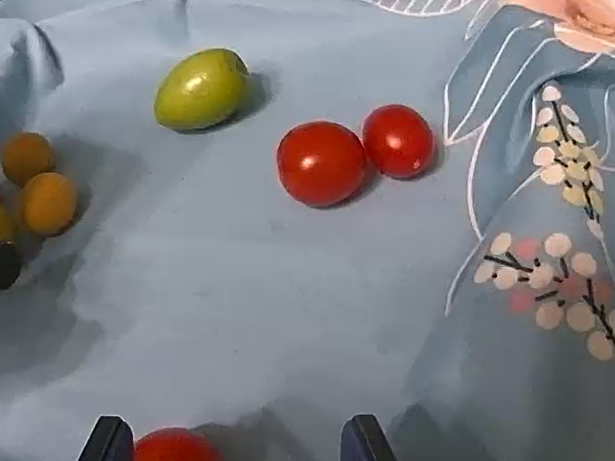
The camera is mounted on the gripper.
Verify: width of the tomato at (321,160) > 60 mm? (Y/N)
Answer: N
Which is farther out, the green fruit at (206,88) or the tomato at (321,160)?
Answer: The green fruit
